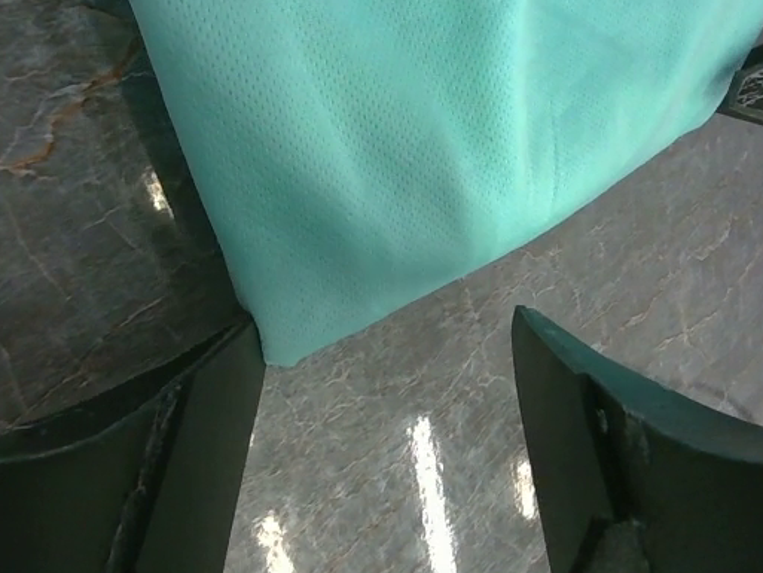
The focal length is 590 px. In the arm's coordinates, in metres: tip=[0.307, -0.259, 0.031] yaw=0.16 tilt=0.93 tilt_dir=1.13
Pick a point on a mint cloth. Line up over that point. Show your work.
Mint cloth: pixel (408, 78)
Where the gripper would land: (379, 323)
Gap right in the picture ≈ -0.003 m
Gap up in the picture ≈ 0.059 m
Picture right, in the arm's axes = (cos(yaw), sin(yaw)) = (cos(0.16), sin(0.16)) = (0.987, 0.159)
Picture up, in the arm's axes = (-sin(yaw), cos(yaw)) = (-0.159, 0.987)
Move = gap right × picture right + gap up × picture up = -0.003 × (0.987, 0.159) + 0.059 × (-0.159, 0.987) = (-0.012, 0.058) m
Target = tip + move = (0.307, -0.259) + (-0.012, 0.058) = (0.295, -0.201) m
Length of the move = √((-0.012)² + 0.058²) = 0.059 m
Lined up already (within 0.02 m)? 0.059 ≥ 0.02, so no
